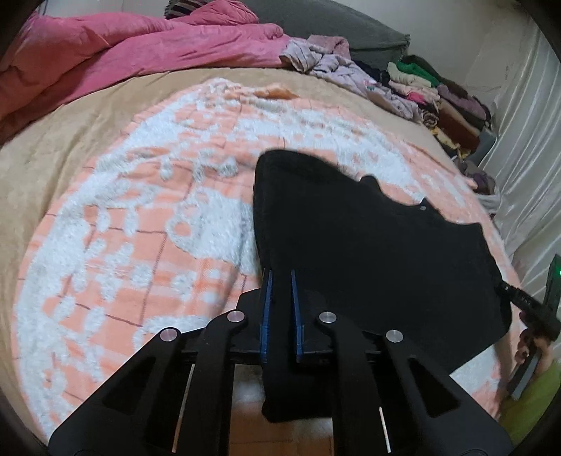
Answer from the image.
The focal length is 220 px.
Estimate the camera's range to the peach-and-white blanket @ (122,228). Answer in cm. A rough figure will do. Digits only. Answer: 15
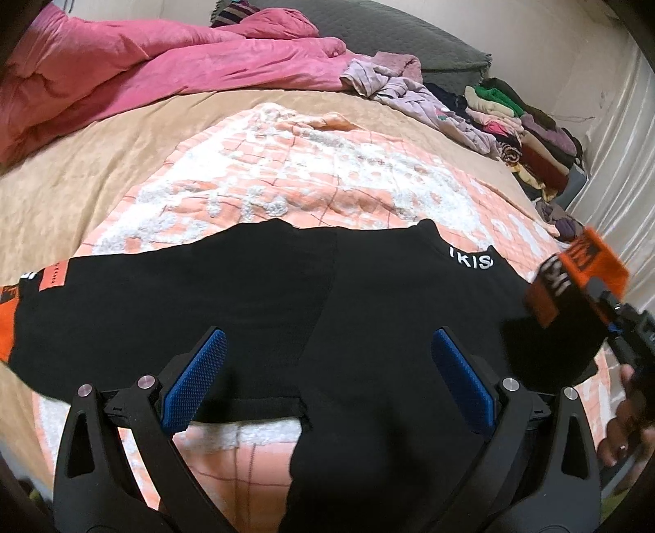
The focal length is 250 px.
Estimate the camera's range to the surface at (342,326). Answer in cm. A rough figure will do. Digits only. Answer: 18
